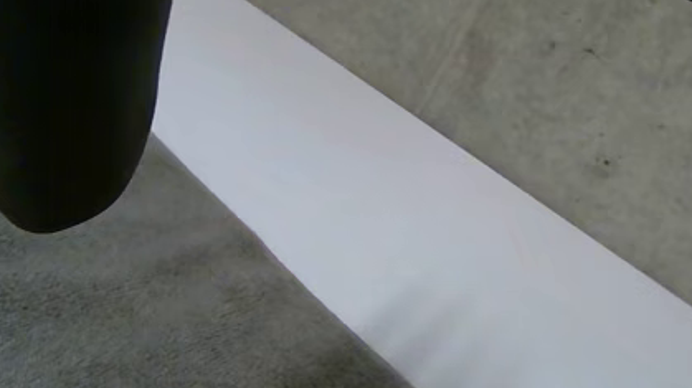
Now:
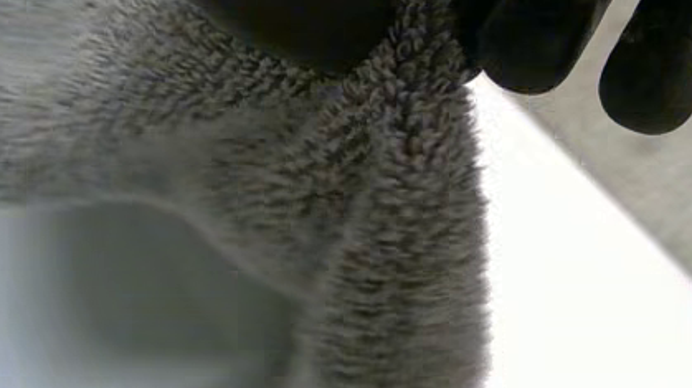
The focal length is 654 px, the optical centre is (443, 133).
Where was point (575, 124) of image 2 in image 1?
[526, 159]
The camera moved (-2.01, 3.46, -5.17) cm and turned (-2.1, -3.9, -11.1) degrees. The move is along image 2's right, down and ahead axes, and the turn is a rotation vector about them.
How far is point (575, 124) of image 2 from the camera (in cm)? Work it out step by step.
Same point in image 1: (526, 159)
Lens distortion: small
Corrected for the turn = (526, 159) rotated by (2.1, 3.9, 11.1) degrees = (567, 155)
Parallax in y = 155 - 124 = 31 px
Pixels from centre = 155 - 133 = 22 px
Depth = (focal length * move down - pixels from centre * move ahead) / parallax = (654 * 3.46 - 22 * (-5.17)) / 31 = (2262.84 - (-113.74)) / 31 = 2376.58 / 31 = 76.7 cm
